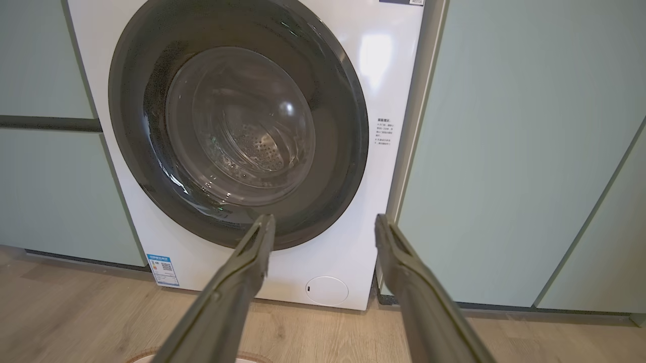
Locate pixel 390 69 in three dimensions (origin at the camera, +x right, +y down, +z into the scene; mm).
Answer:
(120, -191, 427)

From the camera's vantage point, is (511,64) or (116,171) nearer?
(511,64)

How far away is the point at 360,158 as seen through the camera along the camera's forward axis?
45.0cm

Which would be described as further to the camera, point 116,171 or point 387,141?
point 116,171

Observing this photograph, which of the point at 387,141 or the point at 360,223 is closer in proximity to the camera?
the point at 387,141

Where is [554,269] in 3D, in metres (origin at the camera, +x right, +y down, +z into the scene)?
(0.593, 0.228, 0.603)

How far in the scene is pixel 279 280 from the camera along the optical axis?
646 millimetres

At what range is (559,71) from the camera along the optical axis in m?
0.421

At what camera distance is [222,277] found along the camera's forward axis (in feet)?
0.256

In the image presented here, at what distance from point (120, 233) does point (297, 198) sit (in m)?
0.510

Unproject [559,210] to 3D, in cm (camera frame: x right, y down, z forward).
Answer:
(53.4, 6.8, 53.5)

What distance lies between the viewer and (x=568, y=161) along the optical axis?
0.490 meters

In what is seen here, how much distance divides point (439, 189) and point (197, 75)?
20.73 inches

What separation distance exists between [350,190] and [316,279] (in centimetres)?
29.1

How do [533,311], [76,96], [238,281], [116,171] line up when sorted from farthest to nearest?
[533,311] > [116,171] > [76,96] > [238,281]

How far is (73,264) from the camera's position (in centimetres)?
79.7

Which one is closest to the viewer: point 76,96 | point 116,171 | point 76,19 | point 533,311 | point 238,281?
point 238,281

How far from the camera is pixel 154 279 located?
764 mm

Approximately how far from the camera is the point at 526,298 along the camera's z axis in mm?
642

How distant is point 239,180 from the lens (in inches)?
21.76

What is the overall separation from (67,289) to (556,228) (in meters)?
1.334

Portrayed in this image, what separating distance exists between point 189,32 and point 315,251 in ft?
1.643

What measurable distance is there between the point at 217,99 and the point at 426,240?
547 mm
